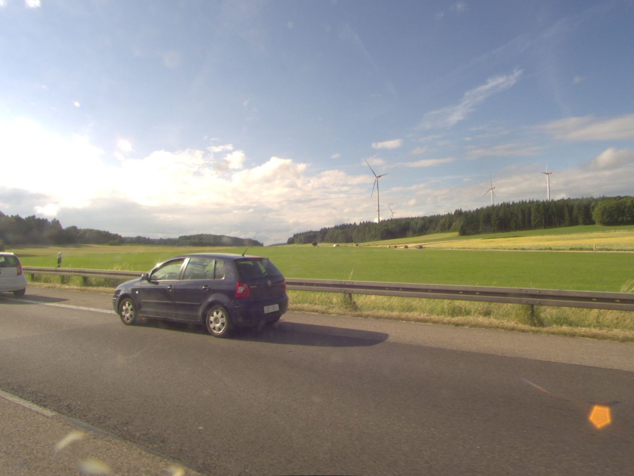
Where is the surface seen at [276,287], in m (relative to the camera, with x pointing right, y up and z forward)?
(-0.76, -0.89, 7.27)

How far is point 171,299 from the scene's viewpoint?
7.31m

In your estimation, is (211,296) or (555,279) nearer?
(211,296)

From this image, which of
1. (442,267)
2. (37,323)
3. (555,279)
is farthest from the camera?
(442,267)

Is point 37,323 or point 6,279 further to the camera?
point 6,279

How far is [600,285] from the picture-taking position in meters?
29.5

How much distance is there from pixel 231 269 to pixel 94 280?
39.6ft

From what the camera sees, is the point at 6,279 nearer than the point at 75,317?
No

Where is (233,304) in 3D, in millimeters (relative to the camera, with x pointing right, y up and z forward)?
(-1425, -1089, 6615)

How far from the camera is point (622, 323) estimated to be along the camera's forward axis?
955 centimetres

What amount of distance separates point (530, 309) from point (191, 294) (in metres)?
6.50

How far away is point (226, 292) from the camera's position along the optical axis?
6653mm

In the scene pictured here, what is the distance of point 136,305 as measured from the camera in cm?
779

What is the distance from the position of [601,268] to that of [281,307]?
171 feet

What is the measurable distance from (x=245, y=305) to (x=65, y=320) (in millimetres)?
4623

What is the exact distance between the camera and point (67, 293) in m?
13.7

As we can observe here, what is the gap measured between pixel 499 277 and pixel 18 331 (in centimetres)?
3879

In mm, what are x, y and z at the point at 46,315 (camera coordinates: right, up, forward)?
(-6259, -1735, 8956)

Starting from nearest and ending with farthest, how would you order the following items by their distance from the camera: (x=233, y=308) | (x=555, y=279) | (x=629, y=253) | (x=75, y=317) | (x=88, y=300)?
(x=233, y=308), (x=75, y=317), (x=88, y=300), (x=555, y=279), (x=629, y=253)

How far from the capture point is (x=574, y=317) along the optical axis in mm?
10445

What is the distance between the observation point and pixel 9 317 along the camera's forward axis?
873 centimetres

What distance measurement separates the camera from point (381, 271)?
50.7 meters

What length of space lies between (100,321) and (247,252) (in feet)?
12.5
